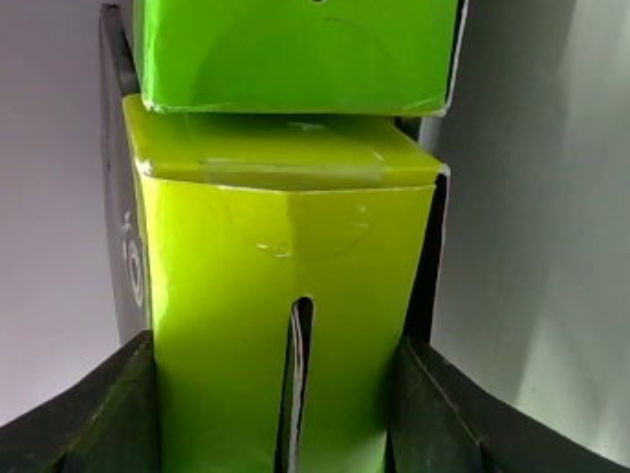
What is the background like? The background is plain, smooth and greyish.
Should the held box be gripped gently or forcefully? Gently
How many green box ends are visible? There are two green box ends visible.
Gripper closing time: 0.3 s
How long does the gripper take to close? The gripper takes 0.3 s to close.
distance from the surface at <575, 208> to the held lime-ended pack at <249, 345> (m)? 0.07 metres
